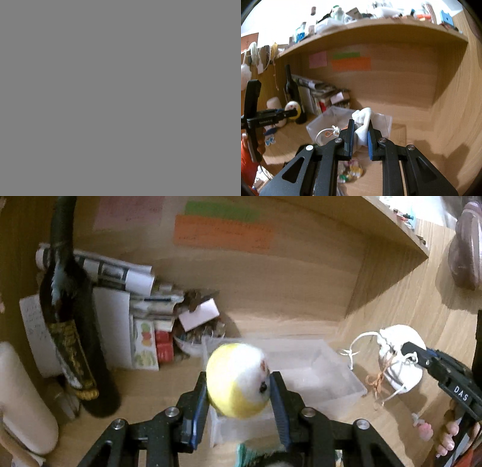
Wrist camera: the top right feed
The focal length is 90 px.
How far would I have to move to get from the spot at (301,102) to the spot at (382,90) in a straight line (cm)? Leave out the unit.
39.5
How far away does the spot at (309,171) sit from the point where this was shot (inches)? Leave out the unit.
1.7
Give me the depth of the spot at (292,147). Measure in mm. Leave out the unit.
253
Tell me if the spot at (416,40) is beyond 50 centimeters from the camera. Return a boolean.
False
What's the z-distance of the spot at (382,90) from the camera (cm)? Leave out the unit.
42.1
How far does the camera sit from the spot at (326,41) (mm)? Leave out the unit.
245
